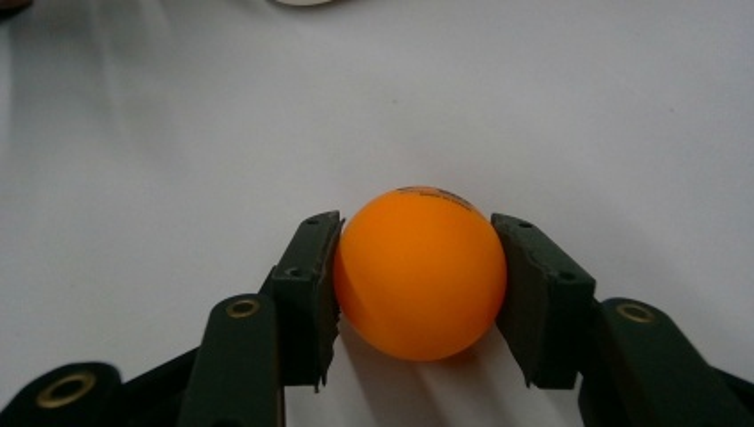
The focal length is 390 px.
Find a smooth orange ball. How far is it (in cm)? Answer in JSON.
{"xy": [420, 257], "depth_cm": 6.4}
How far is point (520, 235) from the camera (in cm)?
7.9
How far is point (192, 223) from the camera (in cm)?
13.2
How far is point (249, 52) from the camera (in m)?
0.180
